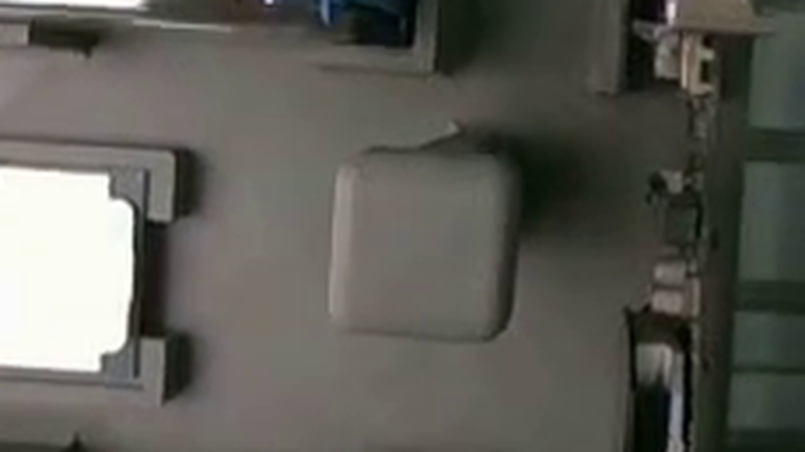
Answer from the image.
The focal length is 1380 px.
Ignore everything else; how wide is the plain grey block near (x=425, y=215), in cm? Leave out the unit. 2.9
